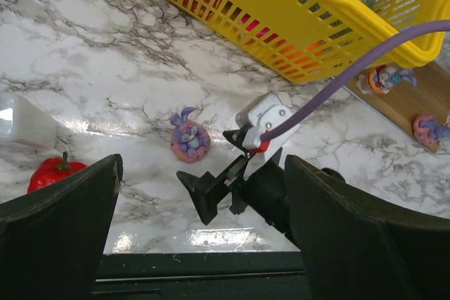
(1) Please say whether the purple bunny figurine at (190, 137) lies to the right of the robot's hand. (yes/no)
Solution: No.
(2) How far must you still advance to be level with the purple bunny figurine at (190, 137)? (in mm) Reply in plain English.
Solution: Roughly 176 mm ahead of the tips.
